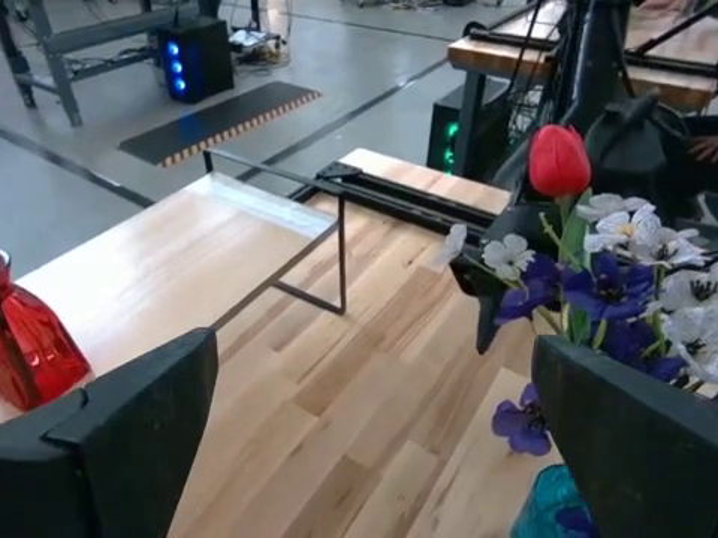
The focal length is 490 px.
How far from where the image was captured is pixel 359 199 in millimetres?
835

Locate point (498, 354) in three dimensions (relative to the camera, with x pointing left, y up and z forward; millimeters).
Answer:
(-165, -102, 581)

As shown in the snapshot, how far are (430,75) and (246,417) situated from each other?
3994 mm

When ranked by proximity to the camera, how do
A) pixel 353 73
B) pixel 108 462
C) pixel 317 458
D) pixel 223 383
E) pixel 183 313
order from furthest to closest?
1. pixel 353 73
2. pixel 223 383
3. pixel 317 458
4. pixel 183 313
5. pixel 108 462

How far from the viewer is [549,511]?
1.178ft

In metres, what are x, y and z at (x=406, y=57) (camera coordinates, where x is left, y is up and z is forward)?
(-0.417, 1.904, 4.380)

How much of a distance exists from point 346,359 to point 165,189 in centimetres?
227.7

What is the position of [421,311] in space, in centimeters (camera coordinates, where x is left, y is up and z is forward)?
(-8.0, -5.5, 63.6)

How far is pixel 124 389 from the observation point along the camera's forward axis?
0.234ft

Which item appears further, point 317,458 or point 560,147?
point 317,458

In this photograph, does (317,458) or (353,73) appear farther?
(353,73)

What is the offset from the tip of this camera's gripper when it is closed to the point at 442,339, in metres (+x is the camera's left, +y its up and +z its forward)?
(-0.095, -0.067, 0.489)

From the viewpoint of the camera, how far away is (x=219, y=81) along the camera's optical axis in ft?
11.859

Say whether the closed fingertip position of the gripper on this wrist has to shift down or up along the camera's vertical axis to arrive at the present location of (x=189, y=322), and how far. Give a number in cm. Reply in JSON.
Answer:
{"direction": "down", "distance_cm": 2.5}

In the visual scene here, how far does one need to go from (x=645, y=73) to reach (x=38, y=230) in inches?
99.74

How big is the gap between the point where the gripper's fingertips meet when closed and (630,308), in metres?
0.160

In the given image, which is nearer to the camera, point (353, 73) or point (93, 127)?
point (93, 127)

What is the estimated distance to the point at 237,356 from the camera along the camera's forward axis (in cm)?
56.7

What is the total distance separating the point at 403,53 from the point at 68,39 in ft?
9.108

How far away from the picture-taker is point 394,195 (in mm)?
843

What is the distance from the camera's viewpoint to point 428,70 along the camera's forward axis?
4.090 m

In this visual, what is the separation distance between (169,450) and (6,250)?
8.431ft

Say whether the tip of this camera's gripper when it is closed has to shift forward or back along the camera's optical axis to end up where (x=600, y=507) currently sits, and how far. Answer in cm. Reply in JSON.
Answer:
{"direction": "back", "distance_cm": 2.3}

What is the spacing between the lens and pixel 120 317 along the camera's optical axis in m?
0.405

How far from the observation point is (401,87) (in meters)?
3.767

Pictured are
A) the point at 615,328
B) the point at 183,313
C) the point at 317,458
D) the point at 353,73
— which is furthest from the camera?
the point at 353,73

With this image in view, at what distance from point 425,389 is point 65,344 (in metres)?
0.357
